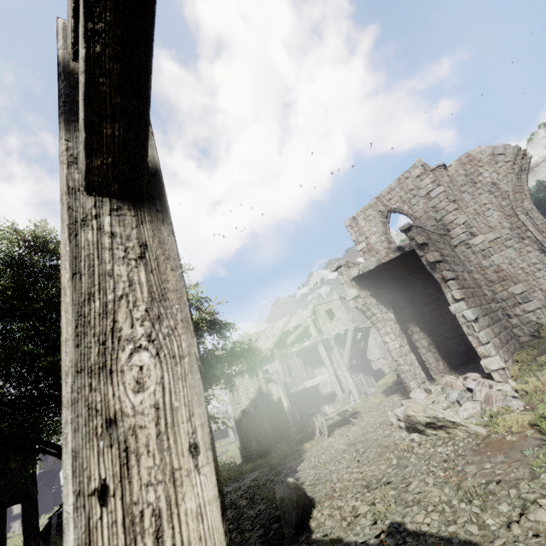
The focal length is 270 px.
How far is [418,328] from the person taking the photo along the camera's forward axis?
14.1m

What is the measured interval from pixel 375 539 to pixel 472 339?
23.9ft

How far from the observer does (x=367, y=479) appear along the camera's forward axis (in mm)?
7309

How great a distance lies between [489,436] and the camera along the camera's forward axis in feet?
21.4

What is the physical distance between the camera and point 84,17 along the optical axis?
64 cm

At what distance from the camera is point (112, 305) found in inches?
25.5

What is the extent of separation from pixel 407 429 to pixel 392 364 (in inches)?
1077

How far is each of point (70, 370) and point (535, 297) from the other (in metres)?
17.1

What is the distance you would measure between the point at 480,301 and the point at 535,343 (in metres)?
2.48

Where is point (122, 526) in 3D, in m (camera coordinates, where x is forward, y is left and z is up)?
(0.48, 0.26, -0.44)

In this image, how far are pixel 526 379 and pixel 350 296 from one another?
20.6 ft

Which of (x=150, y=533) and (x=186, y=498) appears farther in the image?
(x=186, y=498)

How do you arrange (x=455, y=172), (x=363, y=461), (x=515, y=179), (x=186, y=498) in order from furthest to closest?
1. (x=455, y=172)
2. (x=515, y=179)
3. (x=363, y=461)
4. (x=186, y=498)

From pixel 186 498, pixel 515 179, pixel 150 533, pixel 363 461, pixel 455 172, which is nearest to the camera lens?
pixel 150 533

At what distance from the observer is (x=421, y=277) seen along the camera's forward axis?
619 inches

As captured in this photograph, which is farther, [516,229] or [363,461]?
[516,229]

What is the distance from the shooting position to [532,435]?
572 centimetres

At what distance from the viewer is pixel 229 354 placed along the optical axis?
11.4 m

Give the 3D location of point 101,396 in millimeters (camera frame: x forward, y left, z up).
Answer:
(550, 347, -248)

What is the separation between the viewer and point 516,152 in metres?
13.0

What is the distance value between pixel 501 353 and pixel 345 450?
21.7 ft

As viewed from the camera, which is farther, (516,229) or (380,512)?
(516,229)

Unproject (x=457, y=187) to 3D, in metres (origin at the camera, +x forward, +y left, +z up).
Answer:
(14.86, -10.05, 4.67)
